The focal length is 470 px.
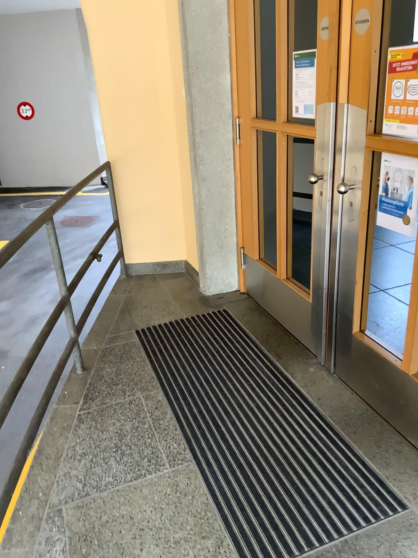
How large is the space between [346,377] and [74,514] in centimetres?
137

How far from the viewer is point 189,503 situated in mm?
1756

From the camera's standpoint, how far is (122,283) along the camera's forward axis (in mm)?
3709

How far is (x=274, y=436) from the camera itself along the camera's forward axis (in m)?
2.06

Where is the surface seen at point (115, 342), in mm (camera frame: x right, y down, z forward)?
(-580, 433, 2912)

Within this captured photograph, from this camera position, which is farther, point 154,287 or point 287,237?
point 154,287

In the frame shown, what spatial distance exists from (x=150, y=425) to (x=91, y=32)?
2617mm

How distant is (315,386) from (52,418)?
1310mm

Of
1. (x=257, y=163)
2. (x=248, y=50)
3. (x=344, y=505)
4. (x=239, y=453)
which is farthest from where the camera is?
(x=257, y=163)

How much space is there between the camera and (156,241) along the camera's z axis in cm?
382

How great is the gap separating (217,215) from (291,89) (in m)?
0.99

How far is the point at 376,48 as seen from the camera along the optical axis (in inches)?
66.9

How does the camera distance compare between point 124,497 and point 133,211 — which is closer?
point 124,497

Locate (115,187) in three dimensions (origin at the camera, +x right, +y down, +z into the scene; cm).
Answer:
(-72, -66, 359)

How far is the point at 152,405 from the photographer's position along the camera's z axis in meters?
2.30

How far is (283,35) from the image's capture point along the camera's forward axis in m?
2.30

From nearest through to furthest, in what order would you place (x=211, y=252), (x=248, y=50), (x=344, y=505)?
1. (x=344, y=505)
2. (x=248, y=50)
3. (x=211, y=252)

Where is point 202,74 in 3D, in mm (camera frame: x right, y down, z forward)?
(-34, -1222, 2865)

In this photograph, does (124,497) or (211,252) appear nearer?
(124,497)

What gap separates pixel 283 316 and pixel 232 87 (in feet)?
4.66

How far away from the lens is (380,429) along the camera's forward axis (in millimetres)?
2041

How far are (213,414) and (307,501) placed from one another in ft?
2.04

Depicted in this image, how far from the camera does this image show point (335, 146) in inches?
79.1
